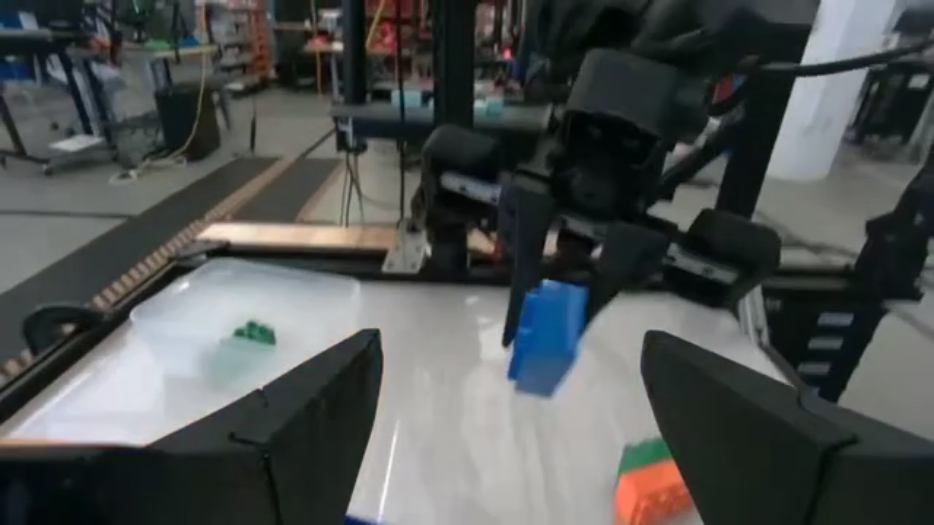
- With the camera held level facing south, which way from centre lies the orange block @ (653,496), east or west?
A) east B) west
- B)
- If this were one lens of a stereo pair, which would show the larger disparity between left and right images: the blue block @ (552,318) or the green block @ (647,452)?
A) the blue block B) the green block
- A)
